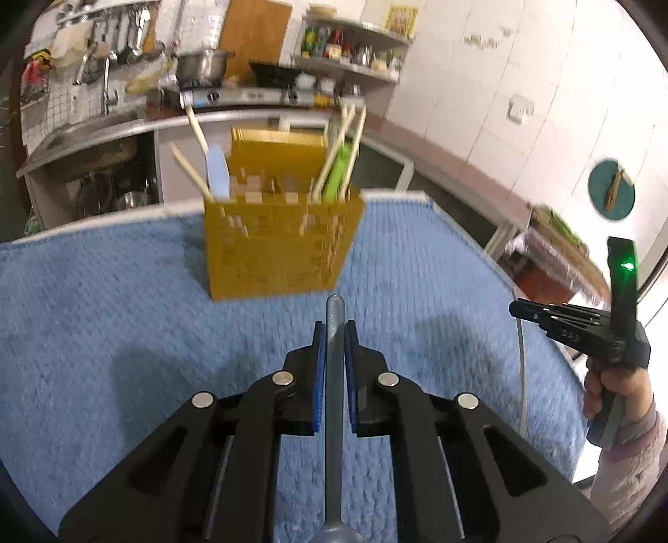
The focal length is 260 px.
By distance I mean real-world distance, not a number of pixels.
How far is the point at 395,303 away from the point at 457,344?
105 millimetres

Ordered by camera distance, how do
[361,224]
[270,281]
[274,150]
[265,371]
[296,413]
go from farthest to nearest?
1. [361,224]
2. [270,281]
3. [274,150]
4. [265,371]
5. [296,413]

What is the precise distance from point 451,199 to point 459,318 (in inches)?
31.23

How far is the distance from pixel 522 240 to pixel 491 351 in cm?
80.2

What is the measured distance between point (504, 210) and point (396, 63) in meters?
1.245

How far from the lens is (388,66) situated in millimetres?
1294

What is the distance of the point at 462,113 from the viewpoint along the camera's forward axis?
1.222 meters

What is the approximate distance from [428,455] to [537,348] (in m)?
0.473

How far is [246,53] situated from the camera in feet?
3.493

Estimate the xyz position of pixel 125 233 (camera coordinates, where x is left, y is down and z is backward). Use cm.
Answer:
(30.6, -4.9, -28.5)

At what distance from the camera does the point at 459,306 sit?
37.2cm

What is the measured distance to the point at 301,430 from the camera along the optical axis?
0.207 ft

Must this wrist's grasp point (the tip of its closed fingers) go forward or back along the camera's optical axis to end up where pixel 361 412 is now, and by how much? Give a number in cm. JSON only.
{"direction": "back", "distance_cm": 6.7}

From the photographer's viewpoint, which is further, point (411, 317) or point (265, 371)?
point (411, 317)

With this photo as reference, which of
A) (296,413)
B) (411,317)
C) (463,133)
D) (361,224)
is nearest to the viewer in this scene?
(296,413)

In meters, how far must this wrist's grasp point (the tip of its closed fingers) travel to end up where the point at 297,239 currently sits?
0.135

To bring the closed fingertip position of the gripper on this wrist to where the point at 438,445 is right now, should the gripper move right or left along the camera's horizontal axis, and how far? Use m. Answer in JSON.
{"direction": "right", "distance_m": 0.026}

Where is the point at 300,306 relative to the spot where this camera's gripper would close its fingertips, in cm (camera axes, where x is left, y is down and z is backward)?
(3.7, 1.2, -16.3)

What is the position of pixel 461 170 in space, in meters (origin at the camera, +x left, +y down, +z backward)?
(-0.615, -0.462, -1.071)

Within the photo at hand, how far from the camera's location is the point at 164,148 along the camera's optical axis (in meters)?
0.777

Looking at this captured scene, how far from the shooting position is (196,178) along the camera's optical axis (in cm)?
15.8

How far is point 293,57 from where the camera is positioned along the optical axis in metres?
1.313

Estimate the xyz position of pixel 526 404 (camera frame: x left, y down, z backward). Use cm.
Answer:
(-28.0, 20.0, -25.4)

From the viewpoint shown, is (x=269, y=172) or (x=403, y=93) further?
(x=403, y=93)

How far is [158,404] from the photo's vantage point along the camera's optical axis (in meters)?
0.165

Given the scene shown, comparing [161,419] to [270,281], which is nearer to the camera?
[161,419]

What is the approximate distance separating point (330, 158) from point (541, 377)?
1.542ft
